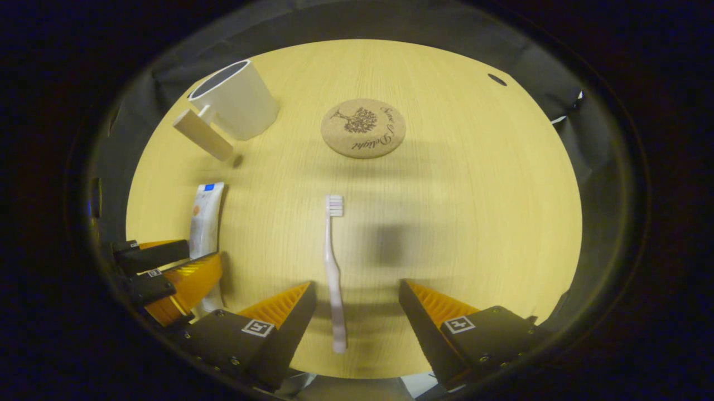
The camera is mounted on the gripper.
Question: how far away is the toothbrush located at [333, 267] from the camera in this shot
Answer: 12.9 cm.

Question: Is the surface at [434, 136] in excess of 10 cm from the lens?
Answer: Yes.

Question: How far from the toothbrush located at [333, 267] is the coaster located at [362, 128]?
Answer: 13.3 cm.

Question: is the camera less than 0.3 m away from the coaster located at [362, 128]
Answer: Yes.

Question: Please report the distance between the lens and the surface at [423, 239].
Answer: 13.1 cm.

